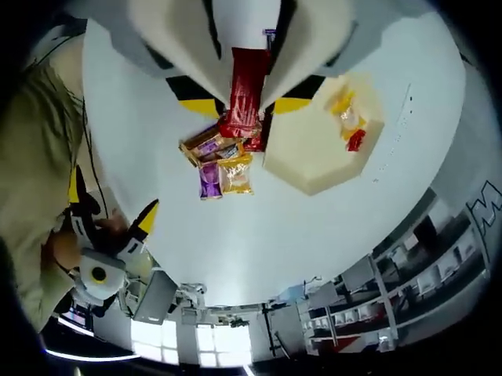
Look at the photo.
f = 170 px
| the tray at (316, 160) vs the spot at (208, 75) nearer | spot at (208, 75) |
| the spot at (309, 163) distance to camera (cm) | 25.9 |
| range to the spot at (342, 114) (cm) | 18.8 |
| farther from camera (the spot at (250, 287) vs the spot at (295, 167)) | spot at (250, 287) |
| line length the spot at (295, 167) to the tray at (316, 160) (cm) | 4.0 |
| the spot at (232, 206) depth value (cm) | 31.6 |
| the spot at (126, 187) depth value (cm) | 24.7 |
